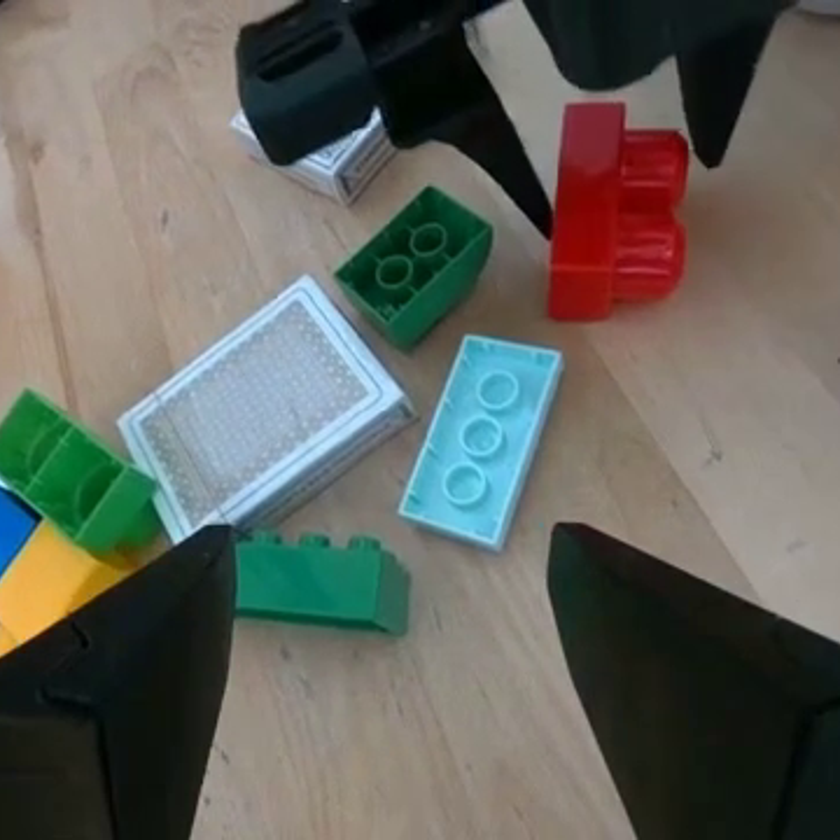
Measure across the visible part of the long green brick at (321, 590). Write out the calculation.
Actual size ≈ 2.4 cm
Endpoints: (319, 624), (325, 538)
Size in the image = sqrt((325 - 319)^2 + (624 - 538)^2) = 86 px
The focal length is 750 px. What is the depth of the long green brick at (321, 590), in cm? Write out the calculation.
Distance = focal length * actual size / size in the image = 750 * 2.4 / 86 = 20.9 cm
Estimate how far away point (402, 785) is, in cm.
21.2
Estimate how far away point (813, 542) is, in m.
0.197
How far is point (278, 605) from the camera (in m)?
0.214
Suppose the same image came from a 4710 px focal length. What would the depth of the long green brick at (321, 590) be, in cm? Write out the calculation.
Distance = focal length * actual size / size in the image = 4710 * 2.4 / 86 = 131.4 cm
